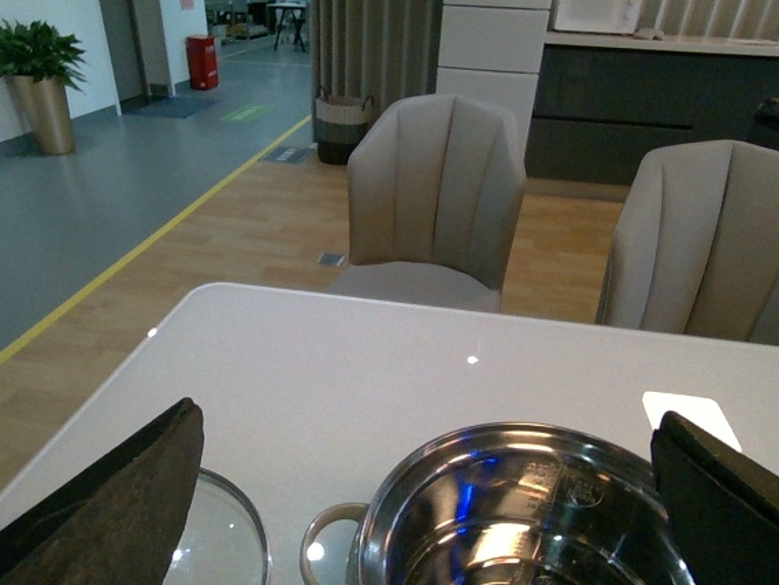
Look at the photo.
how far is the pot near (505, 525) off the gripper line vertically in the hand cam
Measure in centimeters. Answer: down 27.2 cm
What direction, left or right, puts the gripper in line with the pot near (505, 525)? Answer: right
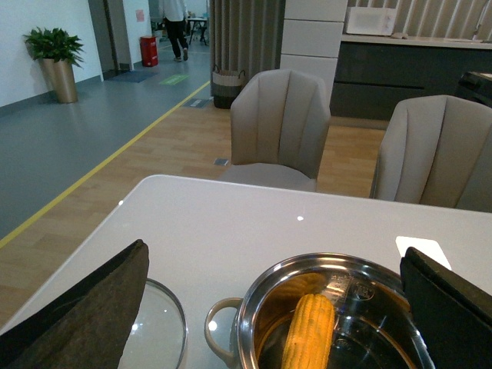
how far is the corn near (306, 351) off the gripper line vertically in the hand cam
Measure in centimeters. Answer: down 25.3 cm
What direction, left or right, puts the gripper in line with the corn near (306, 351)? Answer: right
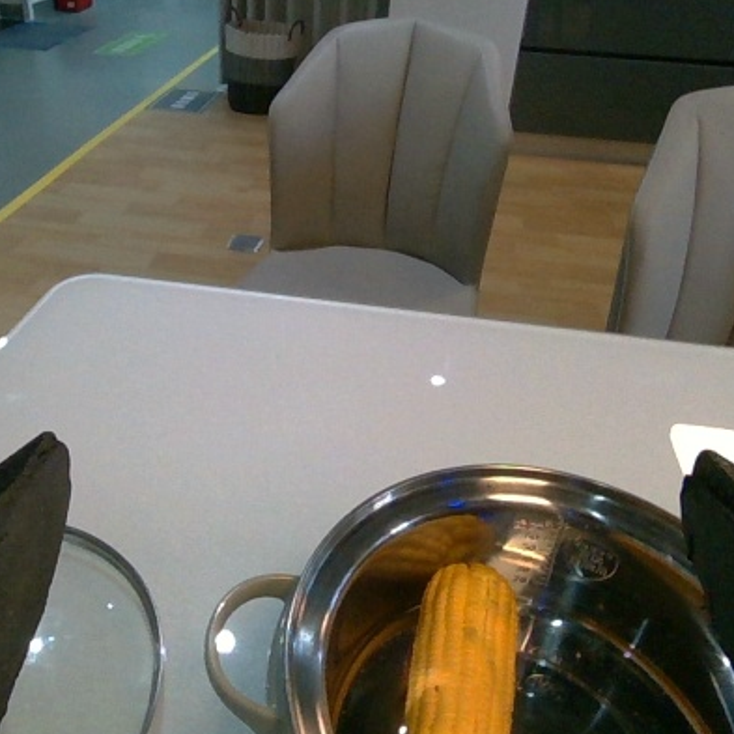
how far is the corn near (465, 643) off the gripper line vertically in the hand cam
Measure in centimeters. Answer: down 25.0 cm
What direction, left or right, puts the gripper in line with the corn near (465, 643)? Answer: right
